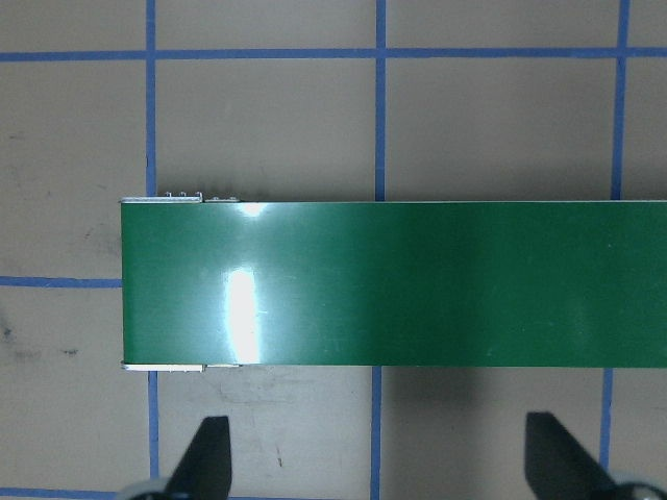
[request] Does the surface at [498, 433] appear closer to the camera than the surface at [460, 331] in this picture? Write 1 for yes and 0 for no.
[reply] 0
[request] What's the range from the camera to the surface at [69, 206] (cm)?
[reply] 51.7
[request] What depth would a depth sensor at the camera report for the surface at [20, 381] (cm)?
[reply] 52.7
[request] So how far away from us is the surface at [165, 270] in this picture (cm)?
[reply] 44.5
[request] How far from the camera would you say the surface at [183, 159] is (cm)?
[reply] 51.1
